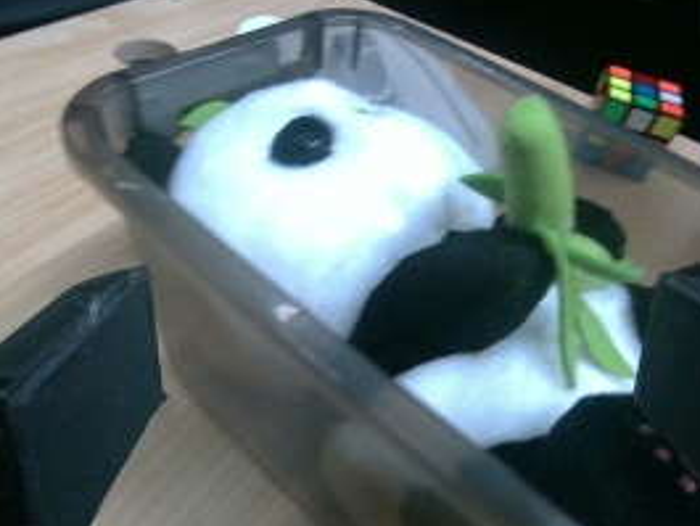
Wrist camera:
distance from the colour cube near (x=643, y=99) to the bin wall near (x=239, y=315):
377mm
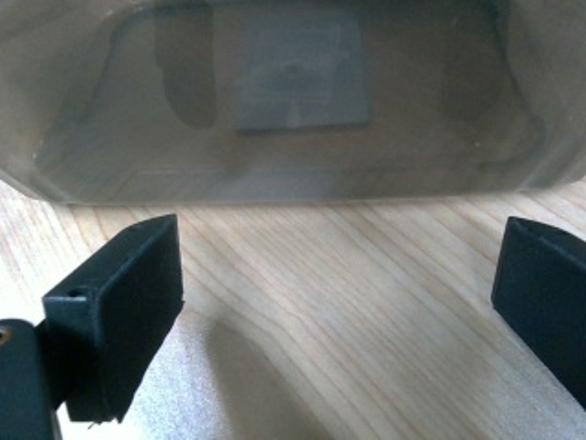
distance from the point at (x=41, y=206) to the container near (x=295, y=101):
108mm
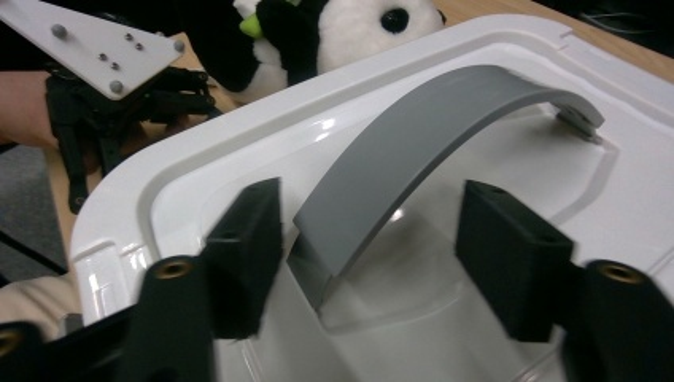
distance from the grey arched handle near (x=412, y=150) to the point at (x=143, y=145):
250mm
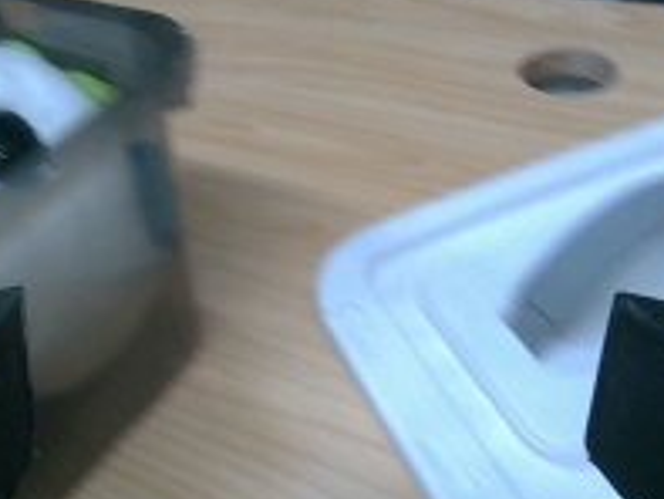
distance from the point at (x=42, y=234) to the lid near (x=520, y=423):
168mm
